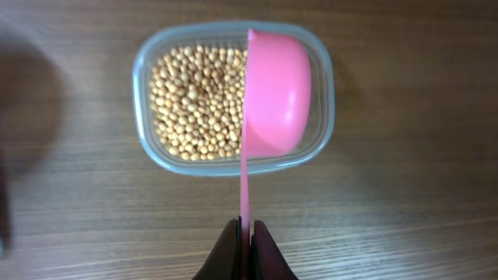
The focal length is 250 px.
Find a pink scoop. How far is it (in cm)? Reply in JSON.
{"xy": [277, 97], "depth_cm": 10.4}
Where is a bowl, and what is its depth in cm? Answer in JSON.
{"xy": [223, 34], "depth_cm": 19.7}
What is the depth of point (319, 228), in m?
0.294
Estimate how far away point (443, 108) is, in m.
0.304
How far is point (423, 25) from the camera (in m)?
0.293
